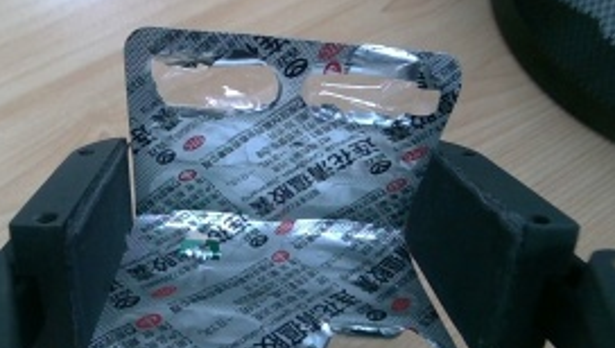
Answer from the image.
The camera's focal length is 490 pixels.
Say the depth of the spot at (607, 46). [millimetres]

240

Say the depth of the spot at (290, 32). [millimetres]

244

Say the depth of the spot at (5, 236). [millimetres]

174

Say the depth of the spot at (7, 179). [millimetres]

184

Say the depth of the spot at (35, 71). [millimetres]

209

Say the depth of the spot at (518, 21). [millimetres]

254

